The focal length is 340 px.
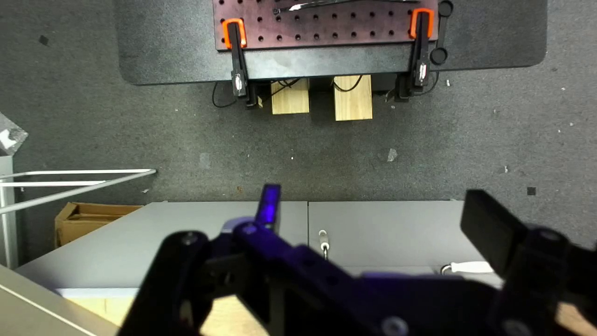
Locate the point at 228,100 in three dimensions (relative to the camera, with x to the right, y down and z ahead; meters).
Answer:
(-0.251, -0.239, 1.190)

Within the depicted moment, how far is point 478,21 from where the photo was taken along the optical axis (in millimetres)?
719

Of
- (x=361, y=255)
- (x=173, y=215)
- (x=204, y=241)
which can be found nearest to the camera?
(x=204, y=241)

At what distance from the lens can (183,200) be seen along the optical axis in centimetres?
121.8

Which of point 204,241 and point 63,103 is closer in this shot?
point 204,241

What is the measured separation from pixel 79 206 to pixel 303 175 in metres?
0.757

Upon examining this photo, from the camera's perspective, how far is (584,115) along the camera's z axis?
3.801ft

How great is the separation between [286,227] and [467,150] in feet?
2.371

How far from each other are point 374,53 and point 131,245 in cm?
64.6

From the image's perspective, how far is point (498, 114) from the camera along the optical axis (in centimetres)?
116.7

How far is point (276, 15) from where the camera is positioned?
0.728 m

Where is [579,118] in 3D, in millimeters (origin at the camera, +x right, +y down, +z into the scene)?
(942, -171, 1159)

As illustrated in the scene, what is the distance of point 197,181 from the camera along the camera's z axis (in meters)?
1.215

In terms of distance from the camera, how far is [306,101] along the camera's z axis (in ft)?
3.669

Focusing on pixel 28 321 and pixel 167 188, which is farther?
pixel 167 188

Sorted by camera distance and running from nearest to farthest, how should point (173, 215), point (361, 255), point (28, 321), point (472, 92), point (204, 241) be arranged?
point (204, 241), point (28, 321), point (361, 255), point (173, 215), point (472, 92)

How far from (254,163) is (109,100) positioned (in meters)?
0.552

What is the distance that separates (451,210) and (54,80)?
4.569ft

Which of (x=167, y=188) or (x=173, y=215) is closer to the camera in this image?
(x=173, y=215)

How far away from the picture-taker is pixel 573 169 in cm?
117.0

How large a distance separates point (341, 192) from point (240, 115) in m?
0.445

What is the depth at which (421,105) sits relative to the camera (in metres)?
1.174

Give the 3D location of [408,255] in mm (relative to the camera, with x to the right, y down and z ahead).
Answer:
(206, 166, 655)
